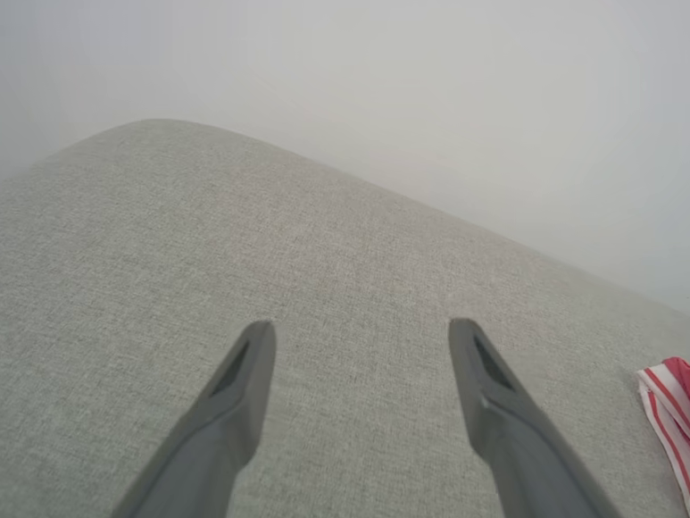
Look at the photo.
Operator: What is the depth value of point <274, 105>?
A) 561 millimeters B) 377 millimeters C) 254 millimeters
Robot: A
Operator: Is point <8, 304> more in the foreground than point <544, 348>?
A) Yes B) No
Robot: A
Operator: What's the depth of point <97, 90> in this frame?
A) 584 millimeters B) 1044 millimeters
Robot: A
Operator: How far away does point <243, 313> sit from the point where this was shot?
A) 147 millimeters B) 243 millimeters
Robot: B
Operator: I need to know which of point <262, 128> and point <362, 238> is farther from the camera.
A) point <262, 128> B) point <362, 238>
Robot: A
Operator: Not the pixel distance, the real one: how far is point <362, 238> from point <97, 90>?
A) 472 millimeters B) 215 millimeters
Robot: A
